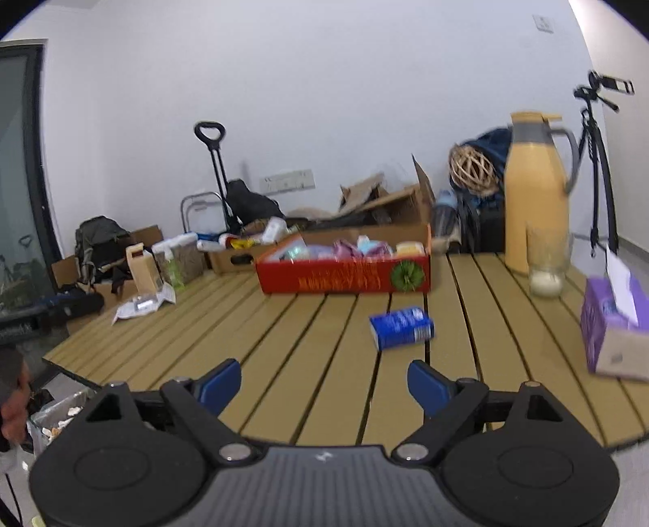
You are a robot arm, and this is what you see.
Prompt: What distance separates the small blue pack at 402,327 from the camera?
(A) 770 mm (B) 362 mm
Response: (B)

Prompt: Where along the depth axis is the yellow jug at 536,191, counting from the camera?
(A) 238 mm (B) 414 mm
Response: (B)

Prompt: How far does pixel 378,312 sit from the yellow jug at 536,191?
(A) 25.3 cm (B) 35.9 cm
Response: (B)

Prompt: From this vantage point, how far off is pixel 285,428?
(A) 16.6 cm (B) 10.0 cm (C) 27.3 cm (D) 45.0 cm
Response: (C)

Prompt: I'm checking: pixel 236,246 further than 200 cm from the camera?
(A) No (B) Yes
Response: (A)

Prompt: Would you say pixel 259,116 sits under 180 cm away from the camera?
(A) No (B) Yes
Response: (B)

